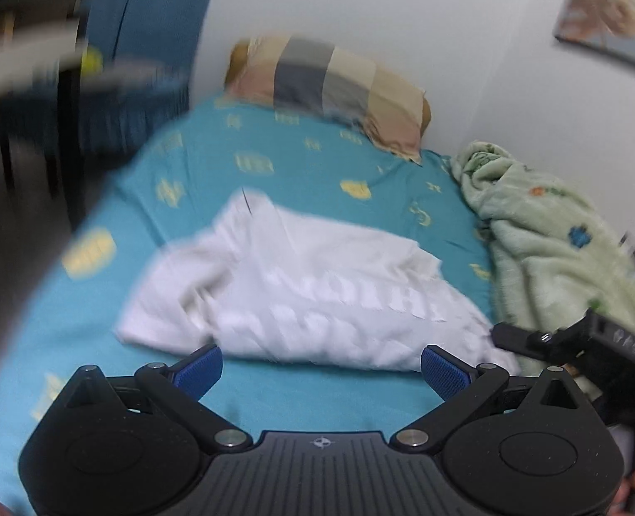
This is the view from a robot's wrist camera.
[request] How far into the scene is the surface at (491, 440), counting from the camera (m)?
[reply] Approximately 0.050 meters.
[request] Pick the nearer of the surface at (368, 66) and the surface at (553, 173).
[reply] The surface at (553, 173).
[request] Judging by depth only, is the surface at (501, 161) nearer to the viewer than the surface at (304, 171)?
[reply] No.
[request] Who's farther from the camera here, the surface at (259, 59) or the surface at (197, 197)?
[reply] The surface at (259, 59).
